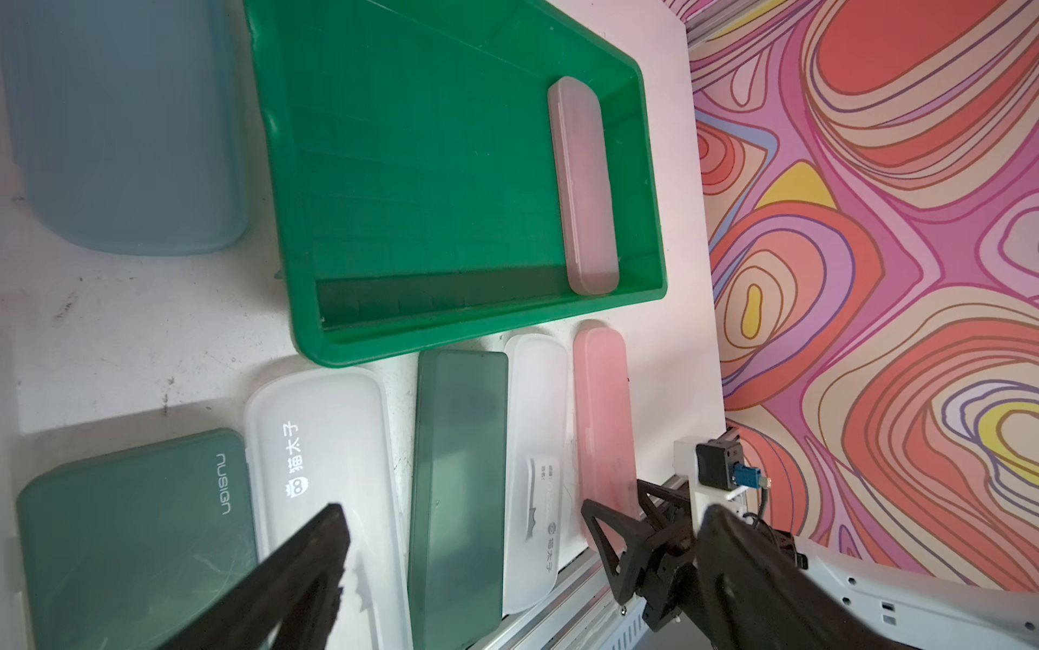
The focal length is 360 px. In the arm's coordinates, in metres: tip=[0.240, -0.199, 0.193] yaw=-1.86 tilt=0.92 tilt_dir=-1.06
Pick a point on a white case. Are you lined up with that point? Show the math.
White case: pixel (315, 416)
Spot straight below the gripper: (334, 443)
Gap right in the picture ≈ -0.012 m
Gap up in the picture ≈ 0.014 m
Picture right, in the arm's axes = (cos(yaw), sin(yaw)) = (cos(-1.86), sin(-1.86)) = (-0.285, -0.958)
Picture up, in the arm's axes = (-sin(yaw), cos(yaw)) = (0.958, -0.285)
Move = gap right × picture right + gap up × picture up = -0.012 × (-0.285, -0.958) + 0.014 × (0.958, -0.285) = (0.017, 0.008) m
New position = tip + move = (0.240, -0.199) + (0.017, 0.008) = (0.257, -0.191) m
Length of the move = √(0.017² + 0.008²) = 0.019 m
Lined up (within 0.02 m)? 0.019 < 0.02, so yes
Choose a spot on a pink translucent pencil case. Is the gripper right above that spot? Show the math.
Pink translucent pencil case: pixel (579, 141)
Spot straight below the gripper: (334, 443)
Gap right in the picture ≈ 0.220 m
Gap up in the picture ≈ 0.265 m
Picture right, in the arm's axes = (cos(yaw), sin(yaw)) = (cos(-1.86), sin(-1.86)) = (-0.285, -0.958)
Picture up, in the arm's axes = (-sin(yaw), cos(yaw)) = (0.958, -0.285)
Move = gap right × picture right + gap up × picture up = 0.220 × (-0.285, -0.958) + 0.265 × (0.958, -0.285) = (0.191, -0.286) m
New position = tip + move = (0.240, -0.199) + (0.191, -0.286) = (0.431, -0.485) m
Length of the move = √(0.191² + (-0.286)²) = 0.344 m
Lined up (within 0.02 m)? 0.344 ≥ 0.02, so no
